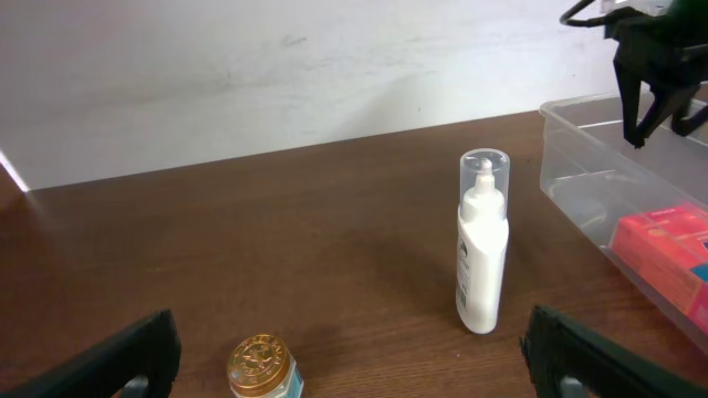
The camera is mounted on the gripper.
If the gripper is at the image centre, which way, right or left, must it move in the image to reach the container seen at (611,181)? right
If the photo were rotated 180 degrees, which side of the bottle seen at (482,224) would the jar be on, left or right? right
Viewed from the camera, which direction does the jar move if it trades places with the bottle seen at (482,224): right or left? right
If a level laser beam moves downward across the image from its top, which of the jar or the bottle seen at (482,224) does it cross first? the bottle
